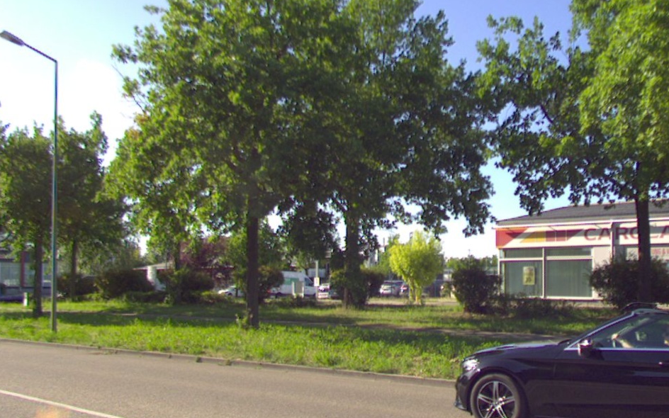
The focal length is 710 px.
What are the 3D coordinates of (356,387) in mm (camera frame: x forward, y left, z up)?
(11726, -375, -2914)

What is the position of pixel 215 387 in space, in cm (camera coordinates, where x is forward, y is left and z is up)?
(1157, 193, -283)

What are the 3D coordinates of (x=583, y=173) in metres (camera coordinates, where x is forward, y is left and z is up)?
(18.35, -6.61, 0.90)

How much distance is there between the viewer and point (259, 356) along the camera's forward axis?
14789 mm

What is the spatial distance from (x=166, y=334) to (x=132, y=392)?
31.4 ft

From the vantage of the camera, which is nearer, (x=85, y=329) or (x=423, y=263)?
(x=85, y=329)

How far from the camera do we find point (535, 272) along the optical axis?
113 feet

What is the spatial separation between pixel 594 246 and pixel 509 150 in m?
14.5

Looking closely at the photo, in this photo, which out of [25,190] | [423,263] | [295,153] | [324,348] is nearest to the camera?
[324,348]

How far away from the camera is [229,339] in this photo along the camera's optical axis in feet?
58.9

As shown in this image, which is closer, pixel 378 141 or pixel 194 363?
pixel 194 363

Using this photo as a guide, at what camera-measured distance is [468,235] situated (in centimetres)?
2777

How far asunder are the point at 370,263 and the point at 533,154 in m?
5.90

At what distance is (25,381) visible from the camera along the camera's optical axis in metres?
12.4

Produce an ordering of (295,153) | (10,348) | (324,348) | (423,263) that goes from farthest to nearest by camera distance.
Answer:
1. (423,263)
2. (10,348)
3. (295,153)
4. (324,348)

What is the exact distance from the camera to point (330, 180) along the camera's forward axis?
17058mm

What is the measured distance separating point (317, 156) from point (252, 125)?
63.1 inches

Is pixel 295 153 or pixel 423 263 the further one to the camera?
pixel 423 263

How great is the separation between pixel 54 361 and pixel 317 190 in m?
7.02

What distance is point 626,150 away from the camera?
1638cm

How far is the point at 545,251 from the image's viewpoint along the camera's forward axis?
3389cm

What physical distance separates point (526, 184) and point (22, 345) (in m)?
16.0

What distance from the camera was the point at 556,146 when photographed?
18989 mm
